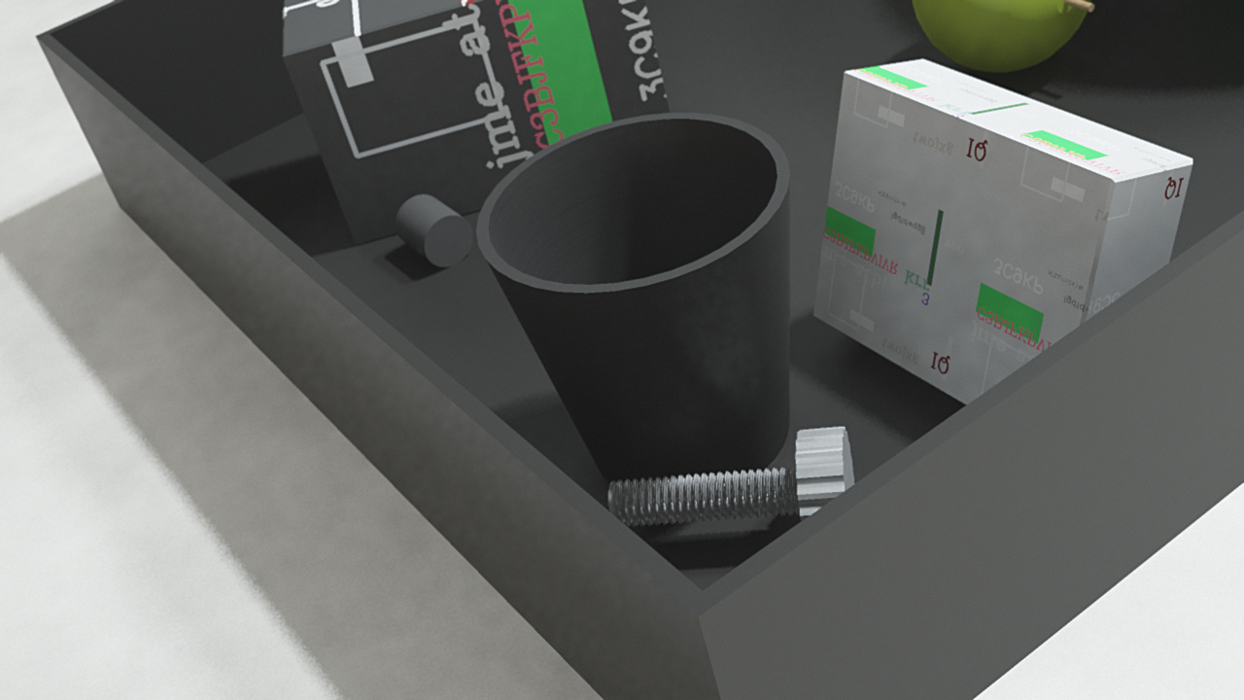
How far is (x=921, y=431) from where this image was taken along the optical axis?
1.283 ft

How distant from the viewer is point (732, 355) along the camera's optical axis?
1.173 feet

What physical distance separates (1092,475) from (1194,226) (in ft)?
0.483

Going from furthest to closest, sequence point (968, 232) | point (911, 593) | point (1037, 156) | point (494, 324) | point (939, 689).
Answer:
point (494, 324), point (968, 232), point (1037, 156), point (939, 689), point (911, 593)

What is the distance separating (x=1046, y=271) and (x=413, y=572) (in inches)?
6.94

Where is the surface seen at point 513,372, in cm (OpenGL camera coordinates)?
(-3.2, -0.7, -44.9)

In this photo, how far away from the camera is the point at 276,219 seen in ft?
1.815

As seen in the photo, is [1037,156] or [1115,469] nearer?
[1115,469]

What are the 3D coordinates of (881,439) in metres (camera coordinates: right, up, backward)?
(0.067, -0.023, -0.392)

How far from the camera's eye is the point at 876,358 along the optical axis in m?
0.418

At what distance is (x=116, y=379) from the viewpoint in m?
0.498

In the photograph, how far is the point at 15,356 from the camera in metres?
0.523

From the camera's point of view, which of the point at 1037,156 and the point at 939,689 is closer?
the point at 939,689

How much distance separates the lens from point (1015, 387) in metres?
0.289

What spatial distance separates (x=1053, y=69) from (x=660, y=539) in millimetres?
241

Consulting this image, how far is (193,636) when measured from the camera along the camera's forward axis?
0.394m

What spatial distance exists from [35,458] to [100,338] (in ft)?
0.199
